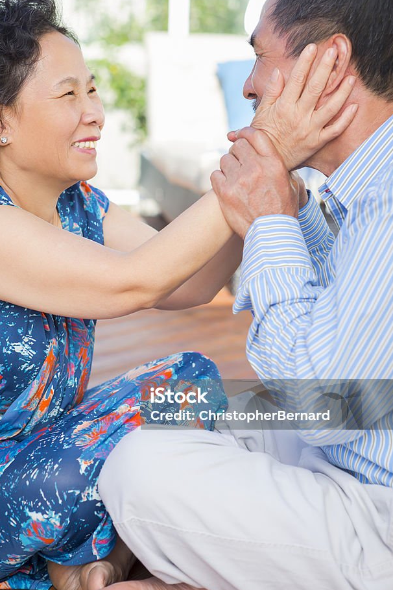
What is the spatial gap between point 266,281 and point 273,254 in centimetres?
5

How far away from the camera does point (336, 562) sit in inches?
43.3

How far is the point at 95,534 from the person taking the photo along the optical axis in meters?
1.35

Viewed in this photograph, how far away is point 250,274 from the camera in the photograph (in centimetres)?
118

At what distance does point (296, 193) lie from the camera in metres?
1.33

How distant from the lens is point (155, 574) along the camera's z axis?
4.04 ft

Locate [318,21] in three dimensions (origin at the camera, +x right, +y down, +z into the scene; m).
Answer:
(0.21, -0.46, 1.28)

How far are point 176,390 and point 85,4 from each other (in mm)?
4983

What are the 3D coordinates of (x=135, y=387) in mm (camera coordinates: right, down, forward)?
(-129, 197, 1607)

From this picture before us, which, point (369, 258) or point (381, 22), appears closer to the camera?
point (369, 258)

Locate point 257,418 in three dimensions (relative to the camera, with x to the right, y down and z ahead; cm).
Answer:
(12, 25, 153)

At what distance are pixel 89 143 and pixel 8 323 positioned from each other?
40 centimetres

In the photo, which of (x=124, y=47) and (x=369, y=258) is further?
(x=124, y=47)

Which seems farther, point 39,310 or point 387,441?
point 39,310

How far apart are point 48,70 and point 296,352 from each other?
2.58ft

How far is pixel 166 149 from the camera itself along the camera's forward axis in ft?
16.1

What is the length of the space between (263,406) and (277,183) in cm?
50

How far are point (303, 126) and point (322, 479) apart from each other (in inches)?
22.6

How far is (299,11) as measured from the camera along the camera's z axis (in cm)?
130

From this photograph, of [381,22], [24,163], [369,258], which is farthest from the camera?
[24,163]

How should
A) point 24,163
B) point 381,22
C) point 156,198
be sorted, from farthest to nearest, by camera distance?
point 156,198
point 24,163
point 381,22

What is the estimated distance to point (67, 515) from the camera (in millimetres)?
1320

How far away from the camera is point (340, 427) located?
114cm
